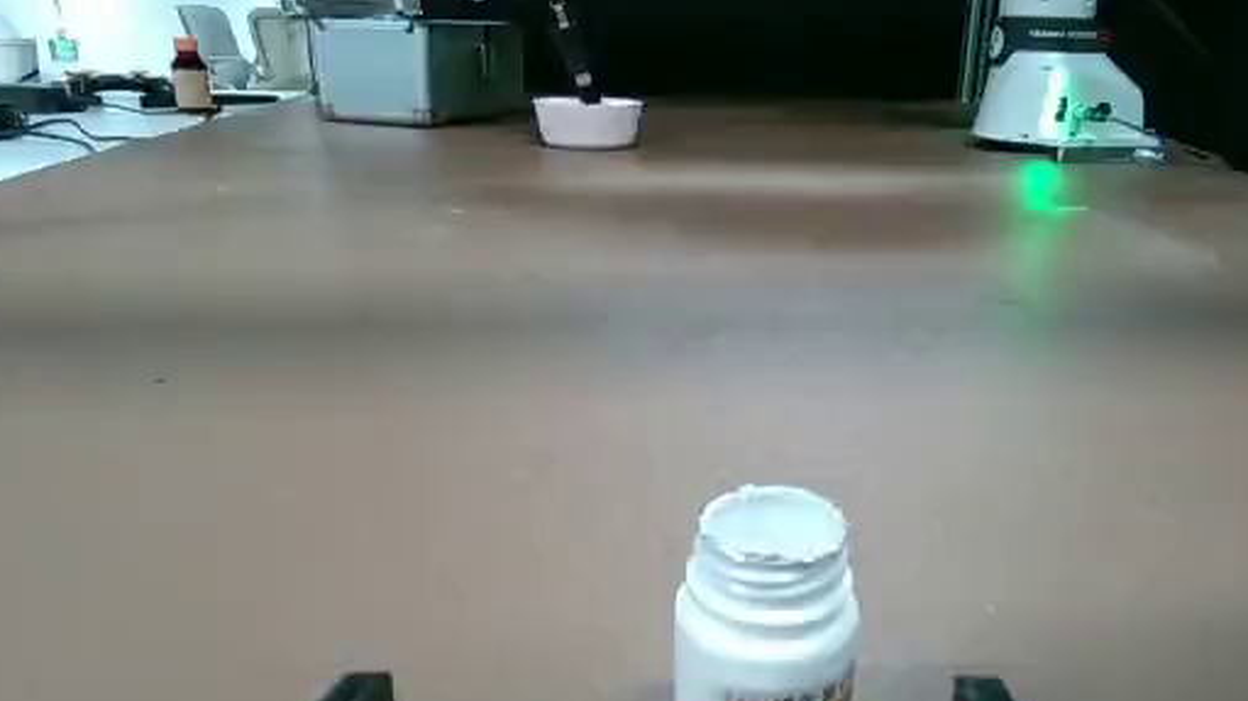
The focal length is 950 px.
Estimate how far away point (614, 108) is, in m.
1.004
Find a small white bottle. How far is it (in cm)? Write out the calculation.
Position in the image: (765, 599)
Endpoints: (676, 655), (852, 658)
Apparent span = sqrt((852 - 676)**2 + (658 - 655)**2) = 176 px
True span ~ 3.1 cm
Depth = focal length * true span / apparent span = 950 * 3.1 / 176 = 16.7 cm
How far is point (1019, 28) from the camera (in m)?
1.077
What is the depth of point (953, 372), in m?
0.401
